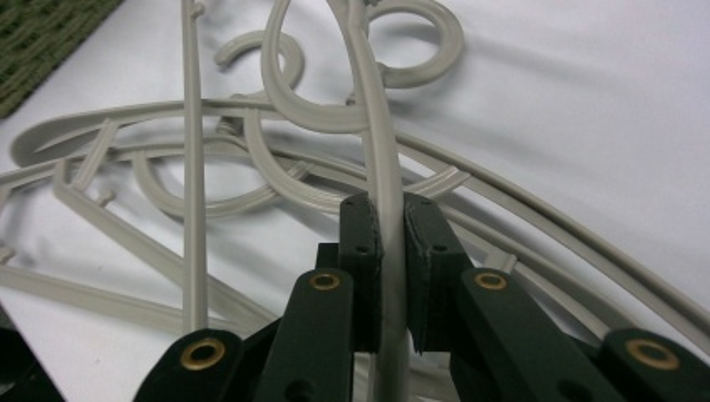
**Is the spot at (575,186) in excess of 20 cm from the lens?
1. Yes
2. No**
2. No

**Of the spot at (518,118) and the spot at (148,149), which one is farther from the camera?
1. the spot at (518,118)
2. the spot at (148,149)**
2. the spot at (148,149)

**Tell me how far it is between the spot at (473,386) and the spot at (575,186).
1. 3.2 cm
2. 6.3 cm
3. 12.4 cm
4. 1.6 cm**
3. 12.4 cm

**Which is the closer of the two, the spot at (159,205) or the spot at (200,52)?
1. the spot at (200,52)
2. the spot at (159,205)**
2. the spot at (159,205)

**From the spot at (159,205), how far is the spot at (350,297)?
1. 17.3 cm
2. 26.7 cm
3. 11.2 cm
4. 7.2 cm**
1. 17.3 cm

